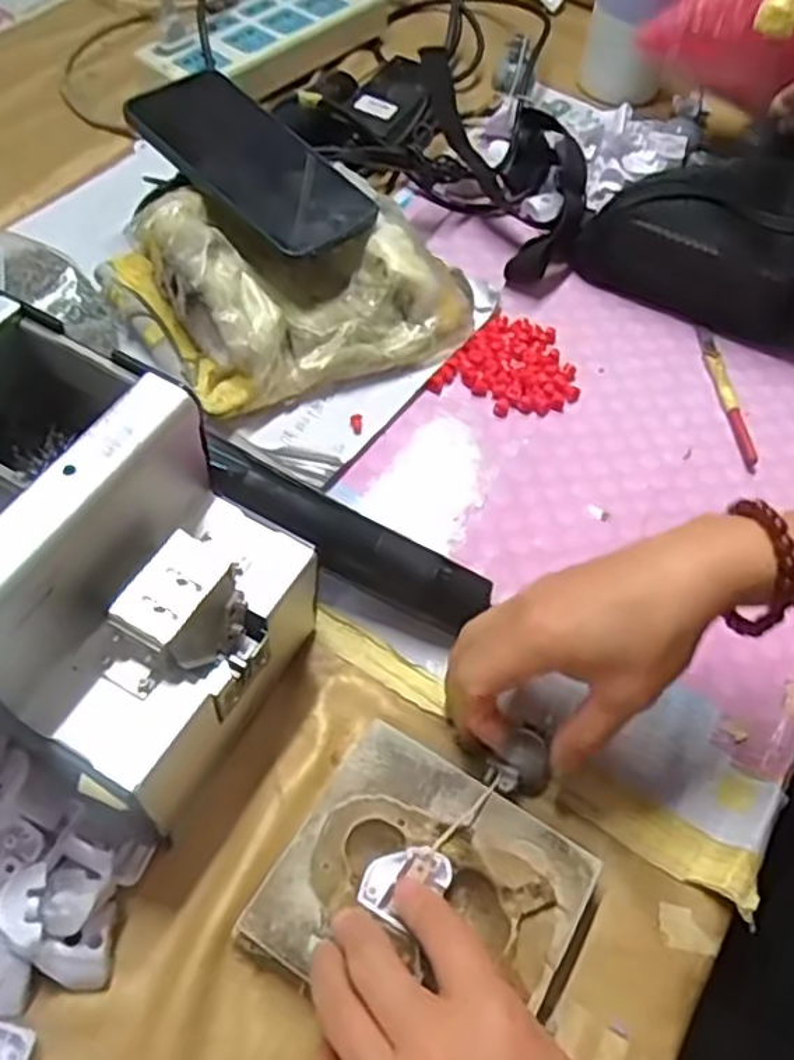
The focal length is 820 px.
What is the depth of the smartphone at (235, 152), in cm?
54.9
